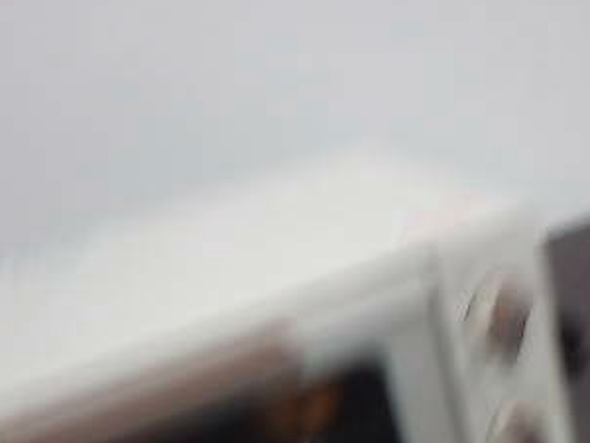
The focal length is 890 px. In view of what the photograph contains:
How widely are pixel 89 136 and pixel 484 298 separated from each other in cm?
41.8

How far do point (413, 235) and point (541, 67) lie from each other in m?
0.475

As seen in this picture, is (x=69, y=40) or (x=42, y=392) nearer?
(x=42, y=392)

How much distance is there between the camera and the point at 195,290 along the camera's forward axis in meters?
0.435

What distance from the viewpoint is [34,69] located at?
2.370ft

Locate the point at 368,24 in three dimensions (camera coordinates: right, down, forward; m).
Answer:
(0.065, -0.170, 0.793)

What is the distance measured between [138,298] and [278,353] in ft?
0.287

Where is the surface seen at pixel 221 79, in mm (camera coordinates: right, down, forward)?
(-61, -118, 767)

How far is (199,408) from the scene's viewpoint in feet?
1.351

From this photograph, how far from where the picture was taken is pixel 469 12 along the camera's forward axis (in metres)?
0.817

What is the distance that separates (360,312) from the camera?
1.370 ft

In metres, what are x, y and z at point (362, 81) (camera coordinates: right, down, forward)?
(0.061, -0.123, 0.804)

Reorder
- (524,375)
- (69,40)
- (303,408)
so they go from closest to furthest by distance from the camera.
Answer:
(303,408), (524,375), (69,40)

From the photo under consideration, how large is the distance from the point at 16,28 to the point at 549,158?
0.502 metres

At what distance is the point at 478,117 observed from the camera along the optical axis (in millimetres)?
849

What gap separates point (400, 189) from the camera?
51.2cm

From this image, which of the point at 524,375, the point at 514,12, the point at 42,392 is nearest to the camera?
the point at 42,392

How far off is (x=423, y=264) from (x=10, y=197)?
433 mm

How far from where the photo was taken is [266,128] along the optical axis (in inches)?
31.11

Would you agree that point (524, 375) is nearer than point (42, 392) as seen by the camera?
No

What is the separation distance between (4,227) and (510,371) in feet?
1.505

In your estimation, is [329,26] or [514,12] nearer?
[329,26]

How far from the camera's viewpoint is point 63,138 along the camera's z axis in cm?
74.2
